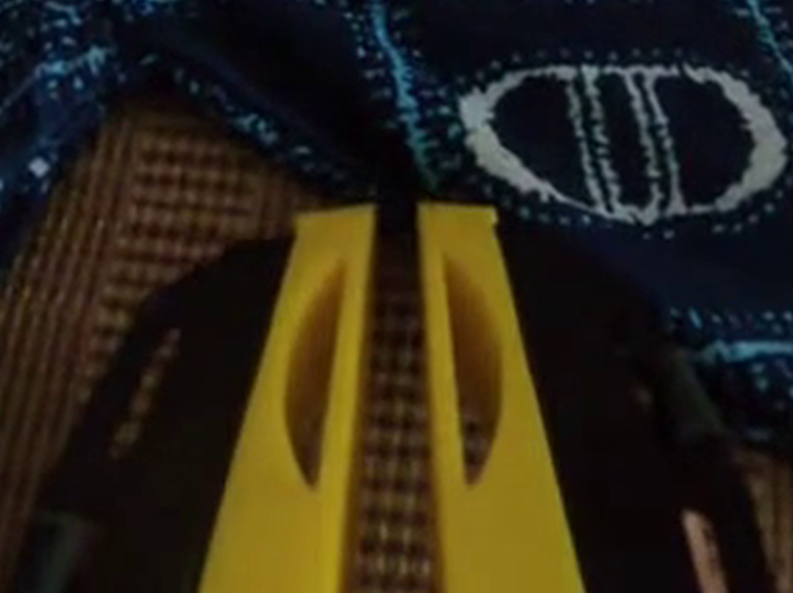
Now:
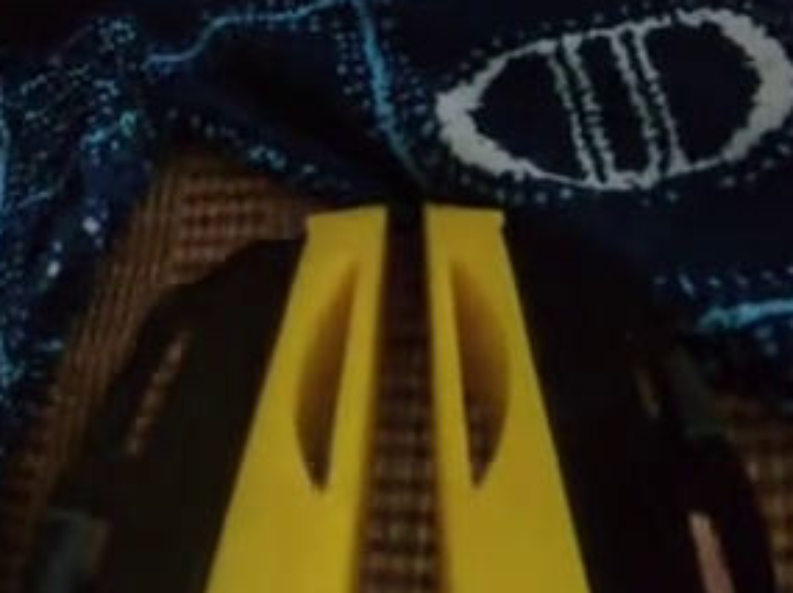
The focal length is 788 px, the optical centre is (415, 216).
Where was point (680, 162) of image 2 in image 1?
[678, 204]
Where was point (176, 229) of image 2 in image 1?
[129, 185]
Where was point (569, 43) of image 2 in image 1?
[586, 73]
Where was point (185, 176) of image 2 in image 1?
[144, 129]
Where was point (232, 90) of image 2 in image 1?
[222, 47]
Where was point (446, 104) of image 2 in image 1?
[467, 109]
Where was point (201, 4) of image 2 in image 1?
out of view
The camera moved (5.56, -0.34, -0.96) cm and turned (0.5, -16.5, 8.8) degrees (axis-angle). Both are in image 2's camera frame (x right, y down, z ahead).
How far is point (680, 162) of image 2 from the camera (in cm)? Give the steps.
Match in image 1: (678, 204)
Lens distortion: too large to triangulate
Estimated depth ≈ 17.3 cm
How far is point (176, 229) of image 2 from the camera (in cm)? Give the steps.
Match in image 1: (129, 185)
Lens distortion: too large to triangulate
Estimated depth ≈ 22.9 cm
